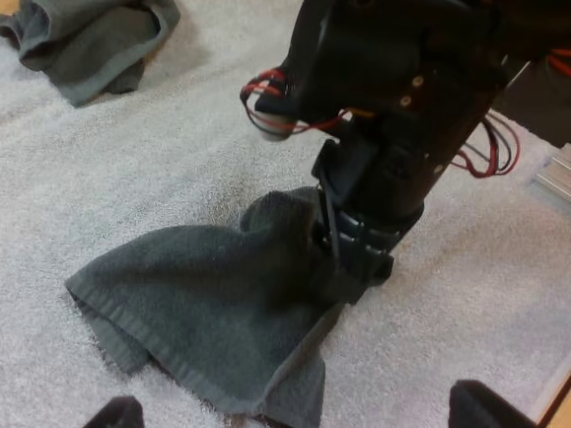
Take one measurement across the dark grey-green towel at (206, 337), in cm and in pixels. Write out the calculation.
Real span ≈ 13.7 cm
Opposite edges: (119, 366), (321, 301)
Span in pixels = √((321 − 119)² + (366 − 301)²) = 212 px
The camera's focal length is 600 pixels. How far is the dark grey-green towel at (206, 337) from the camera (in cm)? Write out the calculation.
Depth = focal length × real span ÷ span in pixels = 600 × 13.7 ÷ 212 = 38.8 cm
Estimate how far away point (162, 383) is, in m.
0.366
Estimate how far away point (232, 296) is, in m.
0.404
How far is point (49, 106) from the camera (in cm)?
50.1
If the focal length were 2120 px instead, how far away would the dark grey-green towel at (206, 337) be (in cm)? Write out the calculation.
Depth = focal length × real span ÷ span in pixels = 2120 × 13.7 ÷ 212 = 137.0 cm
